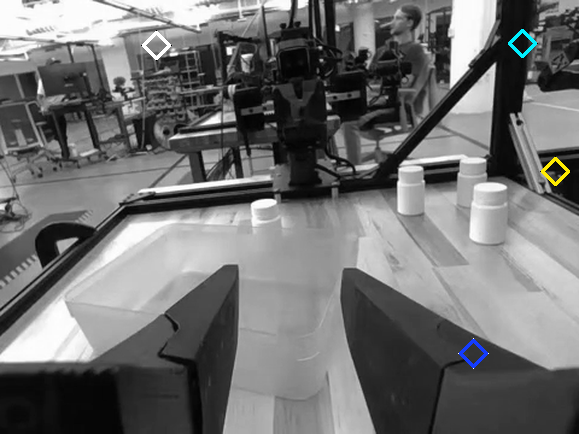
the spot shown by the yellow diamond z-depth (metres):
0.7
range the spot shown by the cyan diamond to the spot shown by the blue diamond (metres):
0.7
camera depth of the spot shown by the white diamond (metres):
4.6
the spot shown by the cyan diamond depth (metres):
0.7
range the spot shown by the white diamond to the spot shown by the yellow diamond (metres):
4.8
